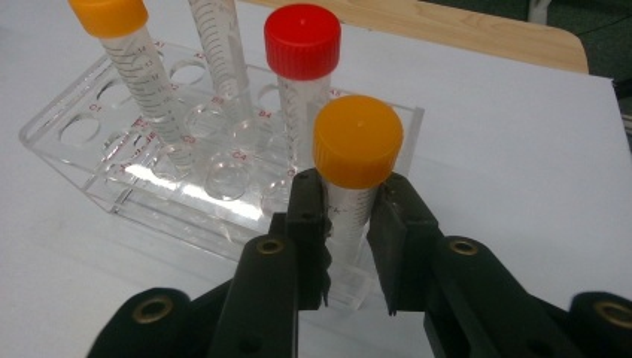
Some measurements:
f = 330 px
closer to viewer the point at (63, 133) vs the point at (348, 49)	The point at (63, 133).
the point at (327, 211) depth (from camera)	8.8 cm.
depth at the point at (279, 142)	13.4 cm.
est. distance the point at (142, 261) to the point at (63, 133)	7.9 cm.
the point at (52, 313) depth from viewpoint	16.4 cm.
